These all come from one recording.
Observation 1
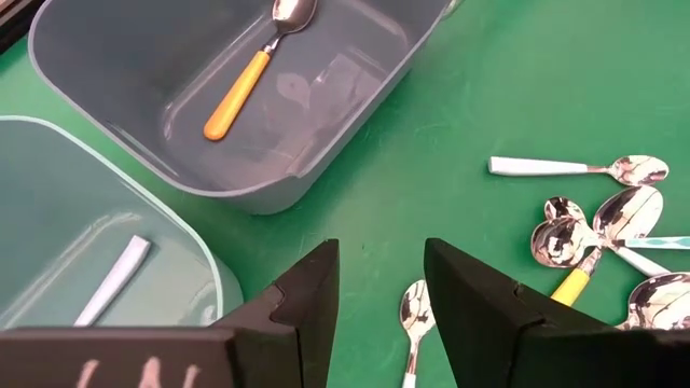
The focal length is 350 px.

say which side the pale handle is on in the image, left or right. right
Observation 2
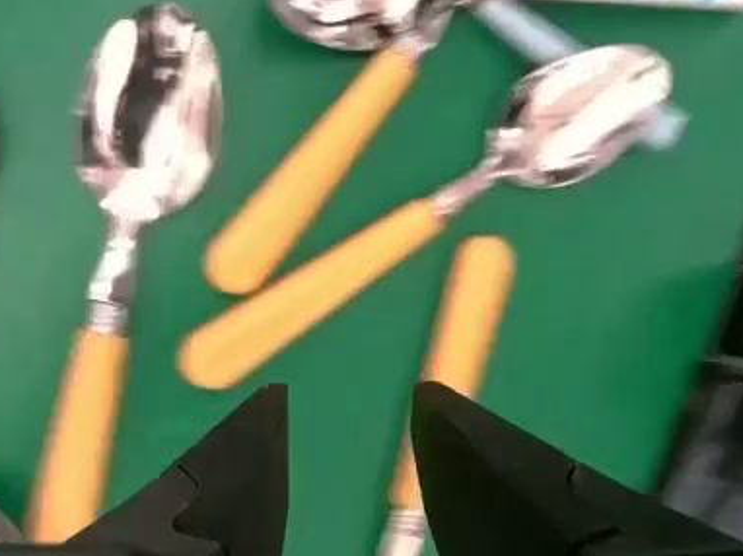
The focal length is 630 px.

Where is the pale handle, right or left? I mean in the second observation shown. left
